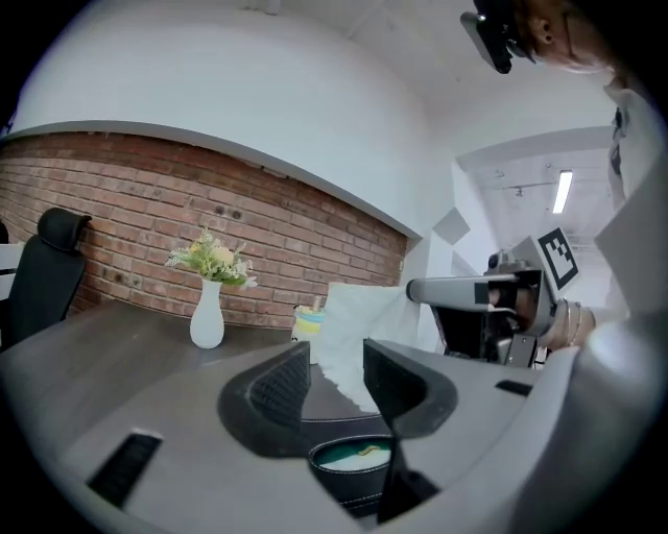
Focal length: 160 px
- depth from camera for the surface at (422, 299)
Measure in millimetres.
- around 137 millimetres
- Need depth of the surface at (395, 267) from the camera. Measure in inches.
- around 42.6 inches
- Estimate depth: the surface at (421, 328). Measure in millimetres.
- around 953 millimetres
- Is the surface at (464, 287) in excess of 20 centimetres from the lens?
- nope
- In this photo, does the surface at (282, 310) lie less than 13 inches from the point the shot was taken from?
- nope
